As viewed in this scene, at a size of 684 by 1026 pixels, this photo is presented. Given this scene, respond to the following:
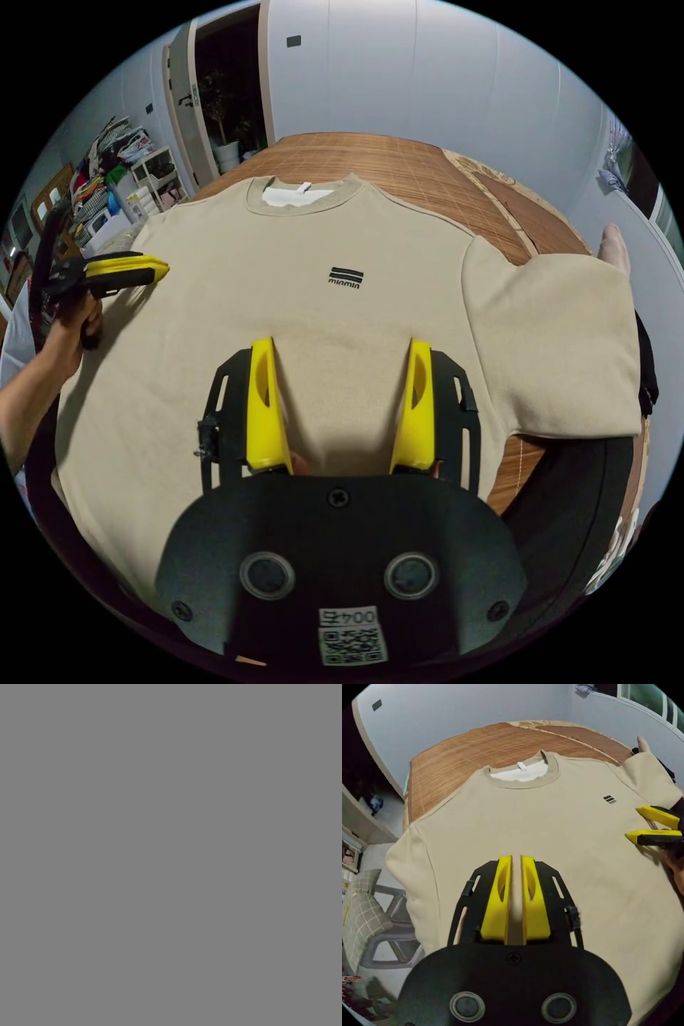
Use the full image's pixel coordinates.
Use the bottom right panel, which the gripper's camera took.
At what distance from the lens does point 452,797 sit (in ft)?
0.90

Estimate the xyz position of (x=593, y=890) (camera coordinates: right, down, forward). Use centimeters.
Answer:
(12.3, 5.3, 16.6)

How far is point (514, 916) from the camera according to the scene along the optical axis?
6.11 inches

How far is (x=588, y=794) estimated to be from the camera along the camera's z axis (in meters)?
0.26

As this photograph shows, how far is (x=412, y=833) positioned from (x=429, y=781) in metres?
0.29

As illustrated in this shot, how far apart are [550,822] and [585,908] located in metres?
0.16

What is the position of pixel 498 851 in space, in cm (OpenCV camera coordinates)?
(-2.3, -0.6, 20.1)

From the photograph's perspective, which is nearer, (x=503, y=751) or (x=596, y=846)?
(x=596, y=846)

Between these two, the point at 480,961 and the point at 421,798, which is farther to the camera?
the point at 421,798

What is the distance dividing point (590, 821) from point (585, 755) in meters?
0.41

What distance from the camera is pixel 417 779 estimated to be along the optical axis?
414mm

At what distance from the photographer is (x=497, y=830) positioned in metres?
0.22

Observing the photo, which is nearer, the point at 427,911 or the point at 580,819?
the point at 427,911

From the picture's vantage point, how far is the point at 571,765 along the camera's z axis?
12.53 inches

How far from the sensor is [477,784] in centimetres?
27.6

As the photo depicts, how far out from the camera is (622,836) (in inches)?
8.13

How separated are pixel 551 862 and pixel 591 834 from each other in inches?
4.08

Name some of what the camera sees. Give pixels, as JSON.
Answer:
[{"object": "checked cushion", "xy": [364, 919]}, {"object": "mat", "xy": [475, 748]}]
